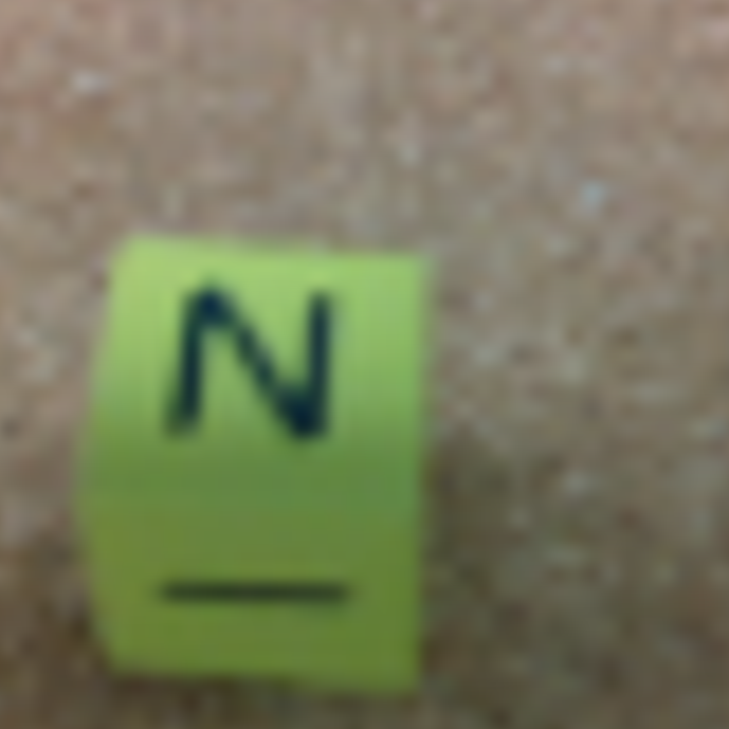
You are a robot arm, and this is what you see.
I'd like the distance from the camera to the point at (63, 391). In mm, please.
roughly 231 millimetres
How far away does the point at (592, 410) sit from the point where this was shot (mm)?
roughly 230 millimetres
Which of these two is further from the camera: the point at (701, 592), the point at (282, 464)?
the point at (701, 592)
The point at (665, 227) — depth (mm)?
roughly 249 millimetres
